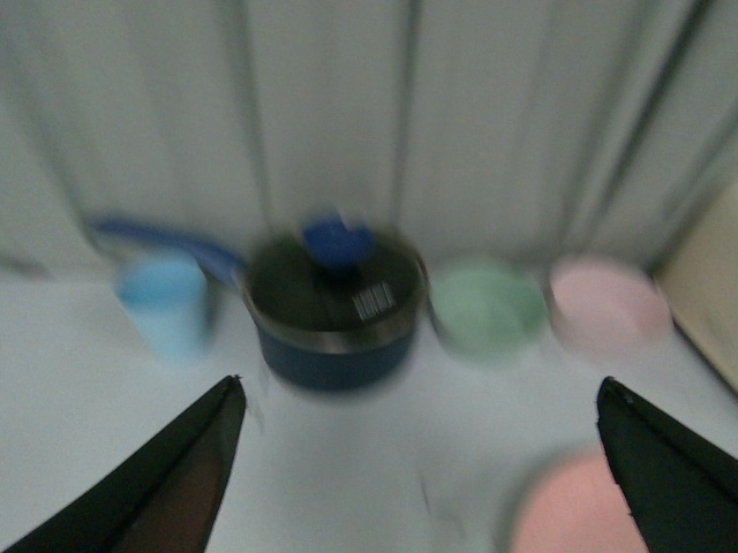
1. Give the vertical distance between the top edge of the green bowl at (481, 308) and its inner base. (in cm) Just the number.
4
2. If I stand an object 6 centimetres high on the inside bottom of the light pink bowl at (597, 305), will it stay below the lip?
no
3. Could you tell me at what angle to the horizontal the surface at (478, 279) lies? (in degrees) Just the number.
64
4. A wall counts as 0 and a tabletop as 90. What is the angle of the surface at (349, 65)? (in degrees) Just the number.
6
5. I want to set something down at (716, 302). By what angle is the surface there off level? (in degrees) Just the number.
89
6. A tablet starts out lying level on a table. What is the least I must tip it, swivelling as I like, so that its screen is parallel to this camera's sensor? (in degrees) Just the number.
51
